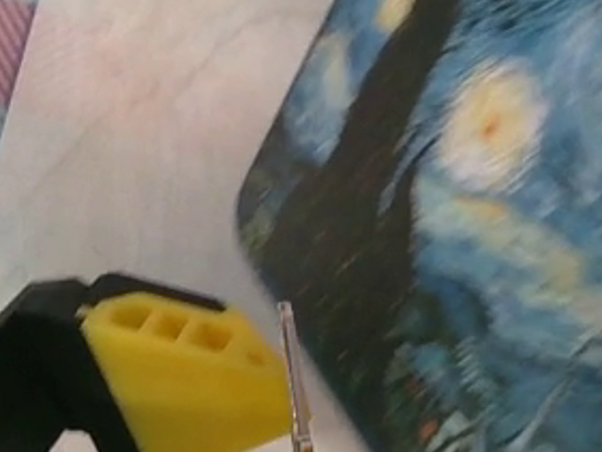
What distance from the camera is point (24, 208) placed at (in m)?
0.562

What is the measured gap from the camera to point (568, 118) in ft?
0.425

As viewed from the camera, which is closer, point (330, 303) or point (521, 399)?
point (521, 399)

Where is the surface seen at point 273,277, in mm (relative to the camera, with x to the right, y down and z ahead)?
(-6, 11, 187)

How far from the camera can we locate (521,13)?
0.141m

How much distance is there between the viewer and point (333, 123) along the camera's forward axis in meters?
0.179

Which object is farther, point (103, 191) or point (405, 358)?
point (103, 191)

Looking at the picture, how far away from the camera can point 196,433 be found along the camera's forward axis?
232 mm

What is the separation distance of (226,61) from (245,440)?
0.659ft

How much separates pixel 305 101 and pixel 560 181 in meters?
0.074

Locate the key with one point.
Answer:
(296,384)

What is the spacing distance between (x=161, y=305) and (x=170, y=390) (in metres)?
0.024

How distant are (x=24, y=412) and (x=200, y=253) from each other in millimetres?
141

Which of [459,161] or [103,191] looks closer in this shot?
[459,161]

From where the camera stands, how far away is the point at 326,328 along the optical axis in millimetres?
169

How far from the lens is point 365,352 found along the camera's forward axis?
0.158 m

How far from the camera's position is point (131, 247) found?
42.0 centimetres

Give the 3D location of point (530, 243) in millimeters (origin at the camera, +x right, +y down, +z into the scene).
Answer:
(36, 3, 131)
